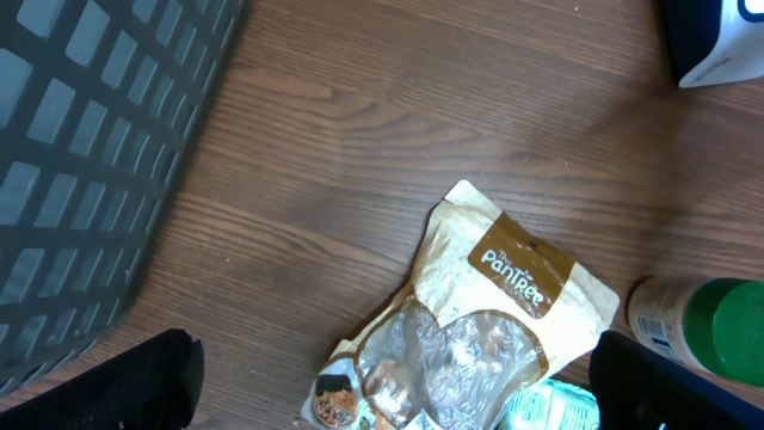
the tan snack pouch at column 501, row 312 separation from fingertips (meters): 0.21
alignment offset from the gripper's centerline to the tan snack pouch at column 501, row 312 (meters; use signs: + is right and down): [0.09, 0.12]
